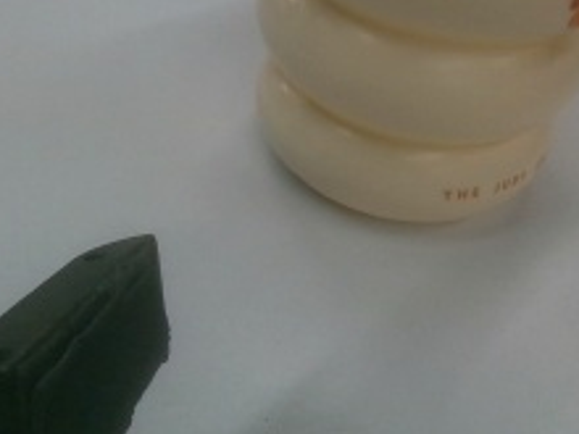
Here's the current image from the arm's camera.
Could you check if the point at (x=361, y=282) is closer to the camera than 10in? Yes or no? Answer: Yes.
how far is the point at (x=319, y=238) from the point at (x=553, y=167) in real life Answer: The point at (x=553, y=167) and the point at (x=319, y=238) sit about 4.0in from each other.
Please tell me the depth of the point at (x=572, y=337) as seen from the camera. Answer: Looking through the camera, the point at (x=572, y=337) is about 6.3in away.
